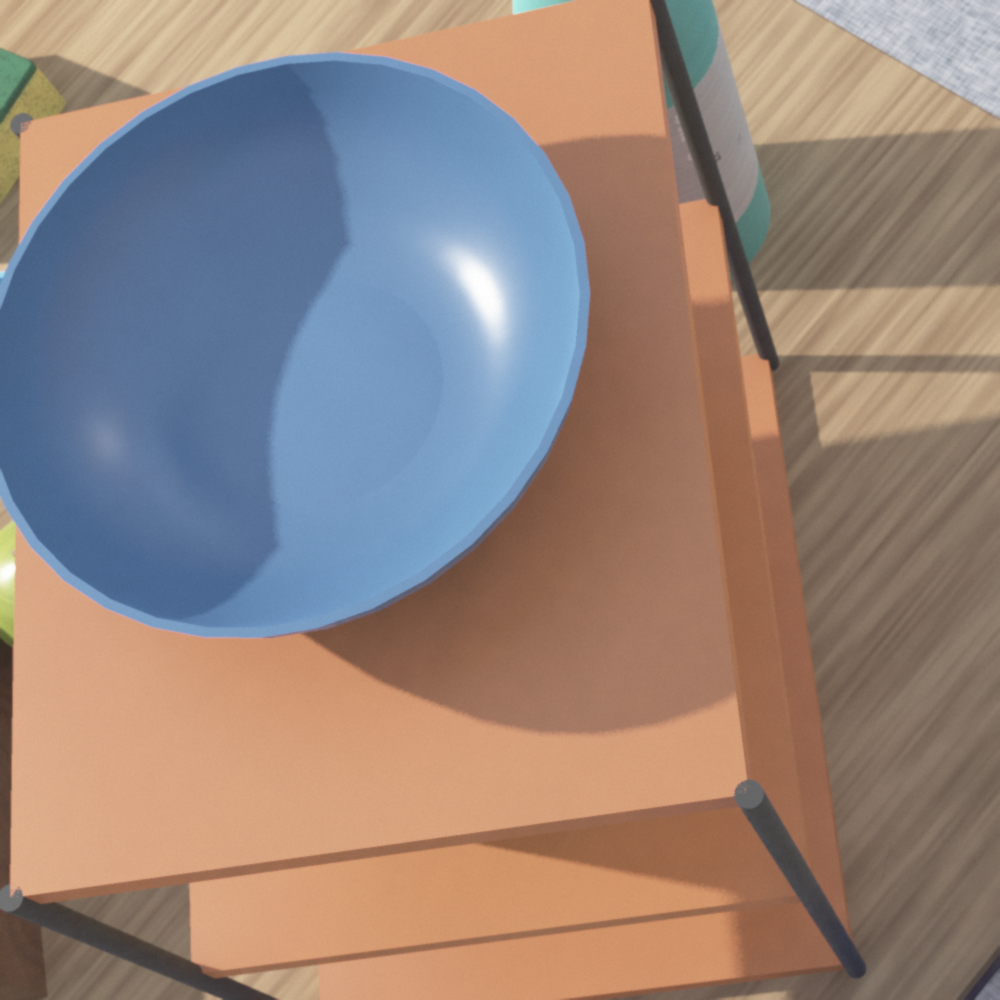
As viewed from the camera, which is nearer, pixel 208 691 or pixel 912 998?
pixel 208 691

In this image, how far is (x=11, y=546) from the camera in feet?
3.112

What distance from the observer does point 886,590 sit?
904 millimetres

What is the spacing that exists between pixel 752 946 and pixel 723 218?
0.290 meters

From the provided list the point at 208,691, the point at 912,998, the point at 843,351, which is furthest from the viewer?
the point at 843,351

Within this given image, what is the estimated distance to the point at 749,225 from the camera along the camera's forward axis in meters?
0.954

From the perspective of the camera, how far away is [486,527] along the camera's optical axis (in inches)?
22.84

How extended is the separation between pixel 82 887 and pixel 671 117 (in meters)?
0.396

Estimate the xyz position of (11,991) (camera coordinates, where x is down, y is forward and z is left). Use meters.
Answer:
(0.211, 0.912, 0.210)

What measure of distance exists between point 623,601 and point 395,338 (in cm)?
11.5

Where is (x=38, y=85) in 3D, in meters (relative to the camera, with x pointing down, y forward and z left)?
(-0.212, 1.085, 0.236)

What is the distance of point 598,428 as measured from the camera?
2.092 feet

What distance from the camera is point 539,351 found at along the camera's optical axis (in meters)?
0.631

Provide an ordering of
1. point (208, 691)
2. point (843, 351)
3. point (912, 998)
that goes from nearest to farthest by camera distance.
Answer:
1. point (208, 691)
2. point (912, 998)
3. point (843, 351)

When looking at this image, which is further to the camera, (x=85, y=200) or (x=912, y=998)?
(x=912, y=998)

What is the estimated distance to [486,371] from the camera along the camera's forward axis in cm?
64.8

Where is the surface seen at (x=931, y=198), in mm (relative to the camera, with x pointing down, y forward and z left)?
(-137, 965, -196)

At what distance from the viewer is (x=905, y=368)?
938 mm

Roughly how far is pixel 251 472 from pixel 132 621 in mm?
59

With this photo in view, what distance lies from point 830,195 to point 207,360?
401 millimetres

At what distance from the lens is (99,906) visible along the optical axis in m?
0.942

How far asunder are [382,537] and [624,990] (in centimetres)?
30.4
